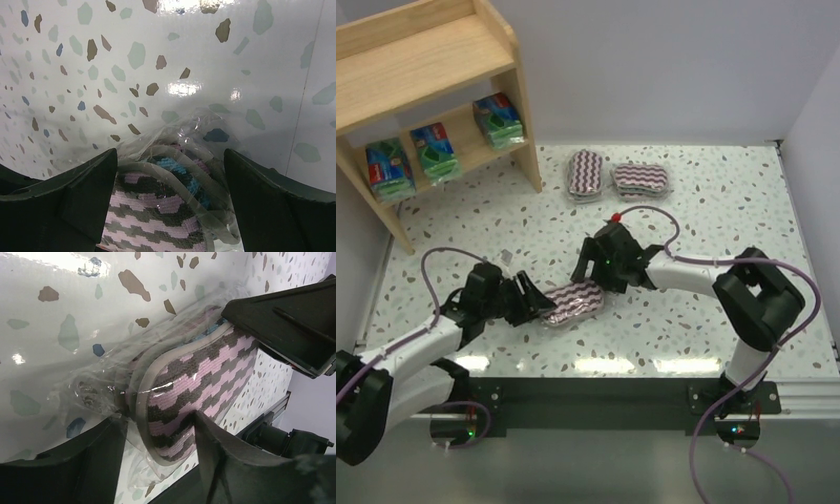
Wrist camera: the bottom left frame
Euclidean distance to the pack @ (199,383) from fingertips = 36mm
